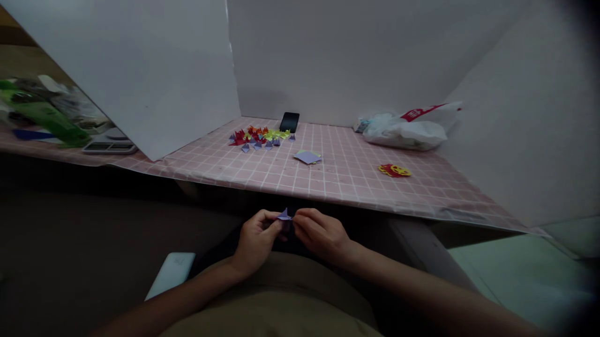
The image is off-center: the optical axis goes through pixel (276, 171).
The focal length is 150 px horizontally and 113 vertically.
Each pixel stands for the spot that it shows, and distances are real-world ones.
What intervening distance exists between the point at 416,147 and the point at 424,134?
0.349ft

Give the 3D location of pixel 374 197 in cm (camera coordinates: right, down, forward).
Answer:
(24.1, 8.6, 36.1)

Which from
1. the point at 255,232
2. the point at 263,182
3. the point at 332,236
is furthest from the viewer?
the point at 263,182

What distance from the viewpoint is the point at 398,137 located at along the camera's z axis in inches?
22.31

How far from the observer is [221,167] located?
16.87 inches

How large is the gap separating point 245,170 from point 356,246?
0.33 meters

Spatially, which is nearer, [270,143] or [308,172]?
[308,172]

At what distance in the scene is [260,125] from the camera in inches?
28.47

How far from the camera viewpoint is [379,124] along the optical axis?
25.00 inches

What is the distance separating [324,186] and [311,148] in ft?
0.79

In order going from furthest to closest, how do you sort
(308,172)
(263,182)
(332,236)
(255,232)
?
(308,172)
(263,182)
(255,232)
(332,236)

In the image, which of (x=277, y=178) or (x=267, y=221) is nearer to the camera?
(x=267, y=221)

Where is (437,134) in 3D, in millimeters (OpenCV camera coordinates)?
(558, -169, 505)

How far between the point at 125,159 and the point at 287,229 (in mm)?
513

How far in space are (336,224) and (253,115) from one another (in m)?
0.87

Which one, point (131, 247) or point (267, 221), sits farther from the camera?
point (131, 247)

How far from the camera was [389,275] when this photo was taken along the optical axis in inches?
8.24

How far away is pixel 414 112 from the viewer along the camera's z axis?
56.8cm

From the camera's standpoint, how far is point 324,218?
0.738ft

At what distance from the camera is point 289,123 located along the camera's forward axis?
0.68 metres

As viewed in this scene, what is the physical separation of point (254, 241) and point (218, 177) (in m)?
0.24

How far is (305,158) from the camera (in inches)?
19.07

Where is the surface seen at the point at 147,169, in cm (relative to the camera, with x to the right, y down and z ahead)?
(-36.4, -0.6, 40.7)
